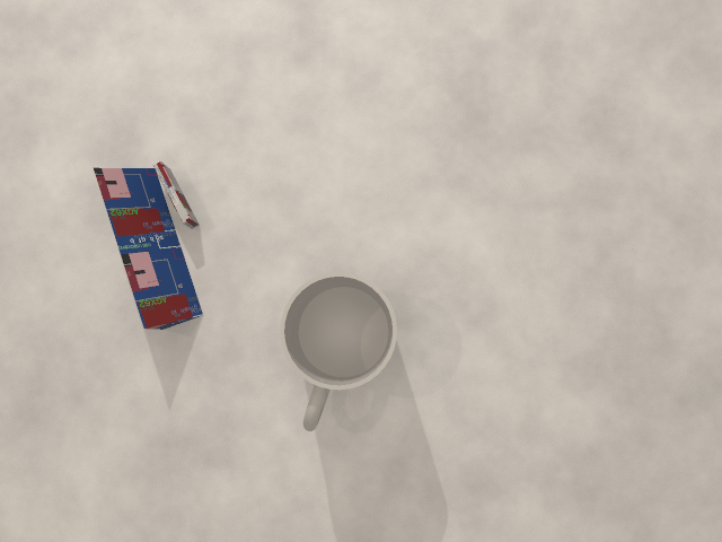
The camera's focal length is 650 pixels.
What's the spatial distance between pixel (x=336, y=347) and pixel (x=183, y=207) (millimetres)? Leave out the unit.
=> 168
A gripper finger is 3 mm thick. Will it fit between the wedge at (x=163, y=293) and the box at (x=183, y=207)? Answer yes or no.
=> yes
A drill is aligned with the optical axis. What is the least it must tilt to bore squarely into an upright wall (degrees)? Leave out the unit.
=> 84
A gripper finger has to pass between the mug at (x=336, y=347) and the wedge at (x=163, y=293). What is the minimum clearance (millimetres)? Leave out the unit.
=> 78
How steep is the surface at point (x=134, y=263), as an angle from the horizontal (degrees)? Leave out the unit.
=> 53
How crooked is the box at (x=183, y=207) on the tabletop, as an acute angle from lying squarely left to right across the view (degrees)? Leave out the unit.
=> 62
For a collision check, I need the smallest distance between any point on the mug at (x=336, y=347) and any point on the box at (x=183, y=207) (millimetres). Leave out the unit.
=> 111
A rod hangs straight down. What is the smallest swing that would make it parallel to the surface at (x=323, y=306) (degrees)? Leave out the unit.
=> 90
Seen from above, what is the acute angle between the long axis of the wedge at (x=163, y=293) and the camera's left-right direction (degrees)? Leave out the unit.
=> 71
